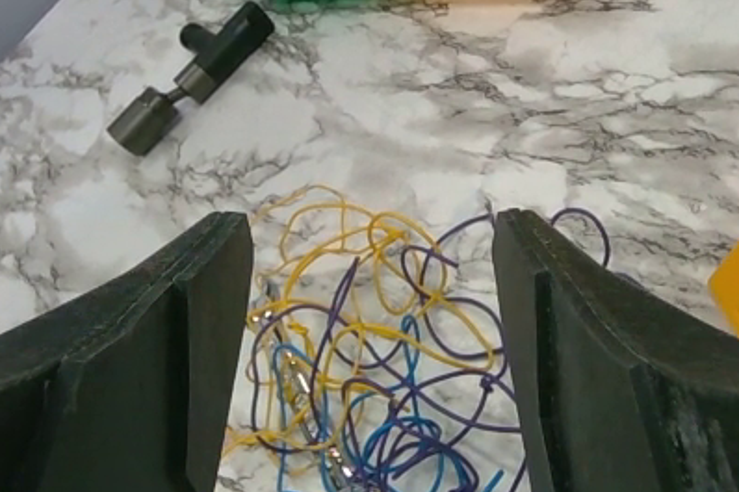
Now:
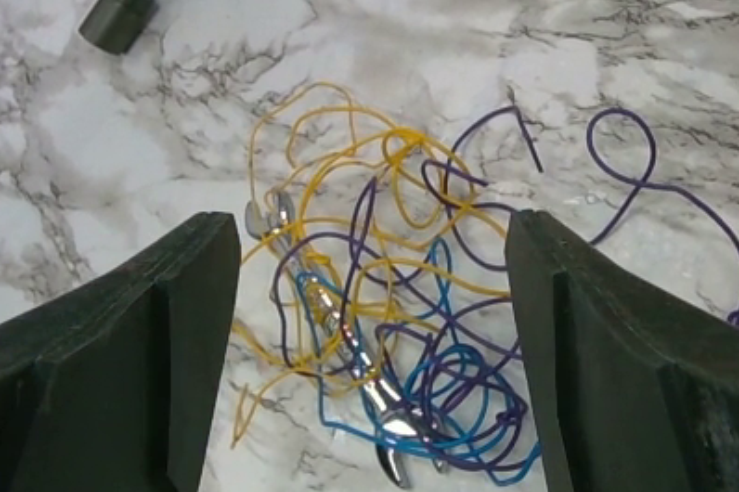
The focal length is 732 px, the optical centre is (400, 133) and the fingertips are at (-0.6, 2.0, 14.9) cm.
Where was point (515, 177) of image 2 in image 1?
[485, 276]
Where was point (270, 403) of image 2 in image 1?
[229, 482]
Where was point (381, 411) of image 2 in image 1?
[338, 485]
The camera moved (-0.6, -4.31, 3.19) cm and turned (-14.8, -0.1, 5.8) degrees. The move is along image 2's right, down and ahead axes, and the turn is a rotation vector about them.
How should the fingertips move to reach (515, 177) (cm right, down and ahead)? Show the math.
Same point in image 1: (485, 276)
Lens distortion: small
Without the rotation = (485, 276) rotated by (14.8, 0.1, -5.8) degrees = (489, 76)
Parallax in y = 76 - 177 = -101 px
Pixels from centre = 76 - 133 = -57 px
Depth = (focal length * move down - pixels from centre * move ahead) / parallax = (732 * (-4.31) - (-57) * 3.19) / (-101) = (-3154.92 - (-181.83)) / (-101) = -2973.09 / (-101) = 29.4 cm
Right of the camera = (x - centre x) * depth / focal length = (515 - 400) * 29.4 / 732 = 4.6 cm
Down from the camera = (y - centre y) * depth / focal length = (177 - 133) * 29.4 / 732 = 1.8 cm
Offset = (right, down, depth) - fingertips = (4.6, 1.8, 29.4) - (-0.6, 2.0, 14.9) = (5.2, -0.2, 14.5) cm
Between the fingers? no
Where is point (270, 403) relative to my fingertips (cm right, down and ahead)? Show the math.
Same point in image 1: (229, 482)
Lens distortion: small
Without the rotation = (229, 482) rotated by (14.8, 0.1, -5.8) degrees = (269, 285)
Parallax in y = 285 - 403 = -118 px
Pixels from centre = 285 - 133 = 152 px
Depth = (focal length * move down - pixels from centre * move ahead) / parallax = (732 * (-4.31) - 152 * 3.19) / (-118) = (-3154.92 - 484.88) / (-118) = -3639.8 / (-118) = 30.8 cm
Right of the camera = (x - centre x) * depth / focal length = (270 - 400) * 30.8 / 732 = -5.5 cm
Down from the camera = (y - centre y) * depth / focal length = (403 - 133) * 30.8 / 732 = 11.4 cm
Offset = (right, down, depth) - fingertips = (-5.5, 11.4, 30.8) - (-0.6, 2.0, 14.9) = (-4.9, 9.4, 15.9) cm
Between the fingers? no
